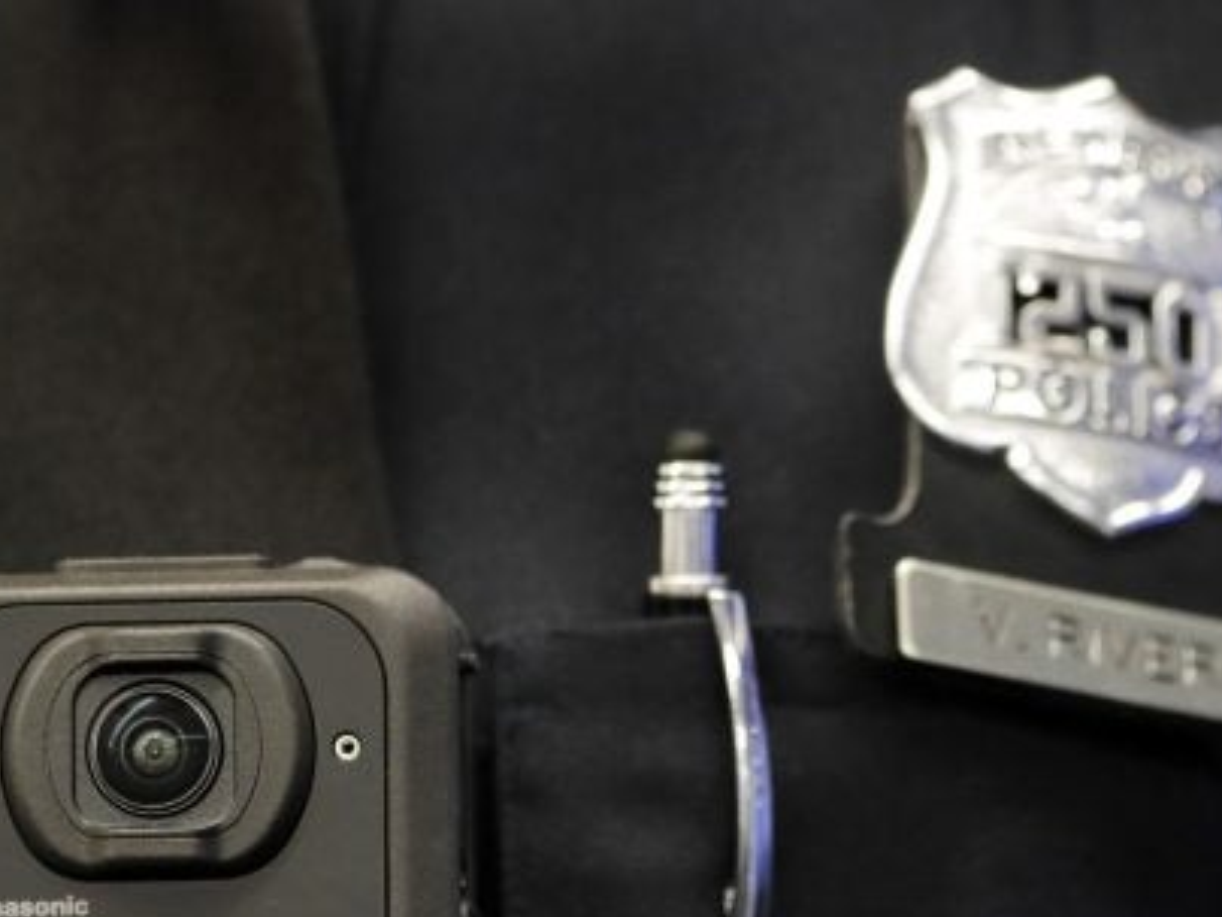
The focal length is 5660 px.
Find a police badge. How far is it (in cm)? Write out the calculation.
Position in the image: (1090, 410)
Edges: (1042, 95), (1126, 700)
Span in the image = √((1126 − 1042)² + (700 − 95)²) = 611 px
True span ≈ 8.4 cm
Depth = focal length × true span ÷ span in the image = 5660 × 8.4 ÷ 611 = 77.8 cm
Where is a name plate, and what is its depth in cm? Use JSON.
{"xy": [1114, 649], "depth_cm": 77.4}
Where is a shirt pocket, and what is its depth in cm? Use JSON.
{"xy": [914, 909], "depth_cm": 76.7}
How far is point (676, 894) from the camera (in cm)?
75.8
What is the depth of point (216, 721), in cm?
70.0
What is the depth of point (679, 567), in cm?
76.4
